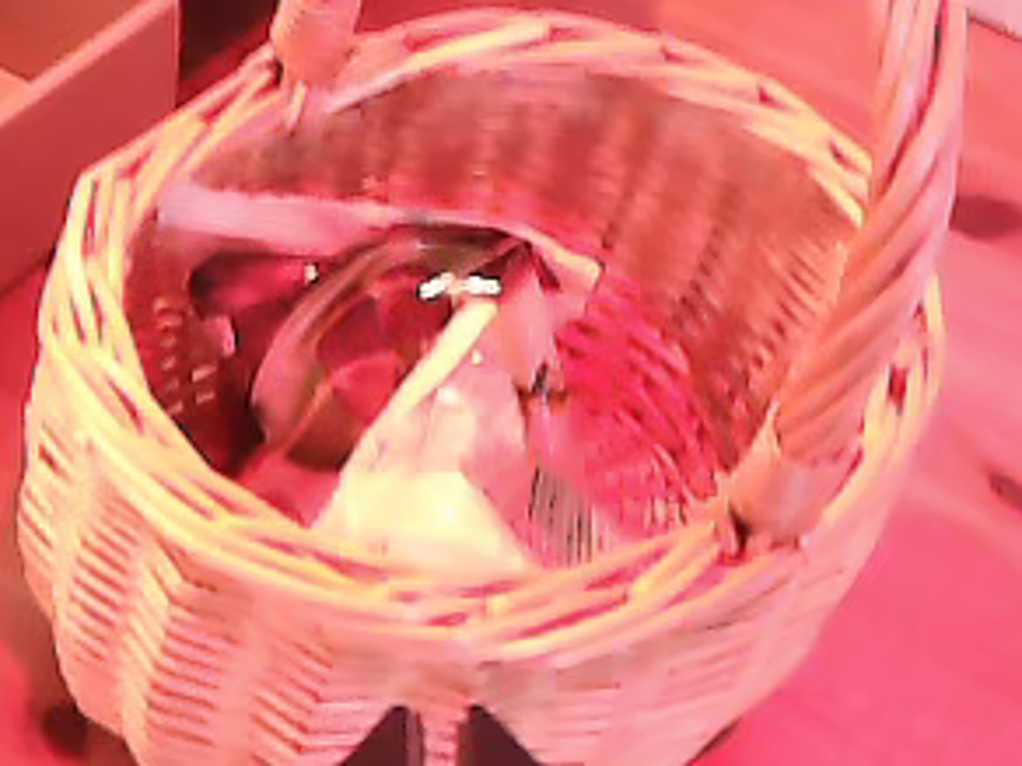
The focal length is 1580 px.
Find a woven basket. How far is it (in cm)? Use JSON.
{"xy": [757, 348], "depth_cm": 45.8}
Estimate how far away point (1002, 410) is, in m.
0.53
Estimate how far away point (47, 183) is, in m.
0.48
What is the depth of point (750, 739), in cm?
42.7
